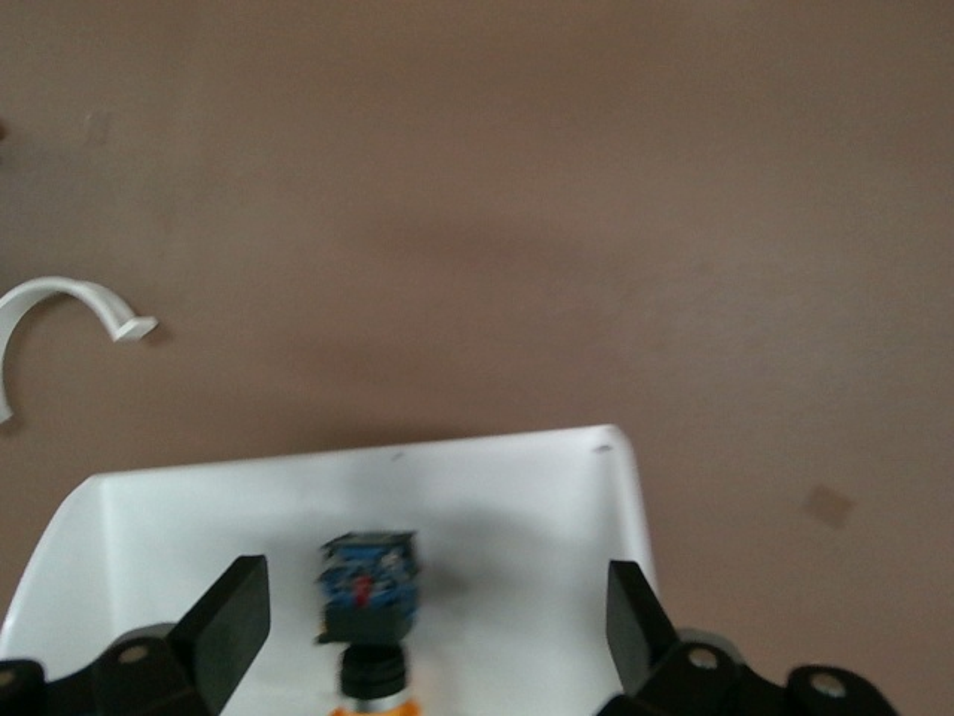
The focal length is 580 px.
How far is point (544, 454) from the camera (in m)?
0.254
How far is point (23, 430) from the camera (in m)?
0.535
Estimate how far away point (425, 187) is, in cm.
47.5
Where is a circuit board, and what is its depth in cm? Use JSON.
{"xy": [368, 586], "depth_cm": 24.6}
